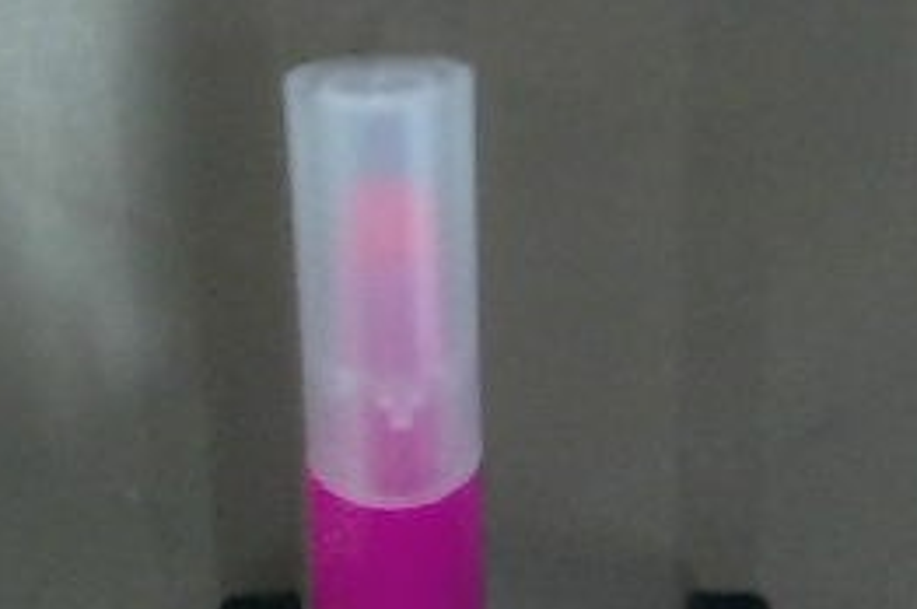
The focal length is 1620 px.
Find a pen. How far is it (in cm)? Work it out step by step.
Pixel: (376, 124)
Opposite edges: (311, 503), (482, 498)
Size in pixels = √((482 − 311)² + (503 − 498)²) = 171 px
Physical size ≈ 1.5 cm
Distance from the camera = focal length × physical size / size in pixels = 1620 × 1.5 / 171 = 14.2 cm
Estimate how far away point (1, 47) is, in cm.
13.9
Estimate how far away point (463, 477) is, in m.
0.144
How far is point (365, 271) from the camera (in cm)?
13.7
